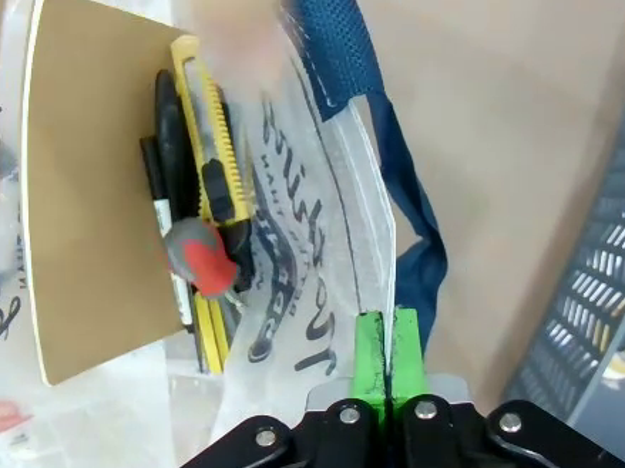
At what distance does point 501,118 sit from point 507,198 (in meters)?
0.06

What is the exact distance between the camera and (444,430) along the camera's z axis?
9.5 centimetres

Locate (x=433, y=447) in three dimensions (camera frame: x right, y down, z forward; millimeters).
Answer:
(23, 40, 90)

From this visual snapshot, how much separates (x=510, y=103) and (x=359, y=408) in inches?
13.02

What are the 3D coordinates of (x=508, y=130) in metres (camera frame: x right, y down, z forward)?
(0.152, -0.079, 0.372)

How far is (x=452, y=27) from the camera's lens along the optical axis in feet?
1.19

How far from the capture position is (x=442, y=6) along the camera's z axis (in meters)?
0.36

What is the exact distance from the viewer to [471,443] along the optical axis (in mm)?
96

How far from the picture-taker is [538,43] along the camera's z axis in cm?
36.4

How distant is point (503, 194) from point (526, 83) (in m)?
0.09

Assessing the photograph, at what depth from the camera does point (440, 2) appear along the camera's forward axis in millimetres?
360

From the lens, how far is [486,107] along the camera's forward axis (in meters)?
0.37

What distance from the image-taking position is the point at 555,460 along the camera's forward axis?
0.08 meters

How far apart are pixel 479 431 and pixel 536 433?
13mm
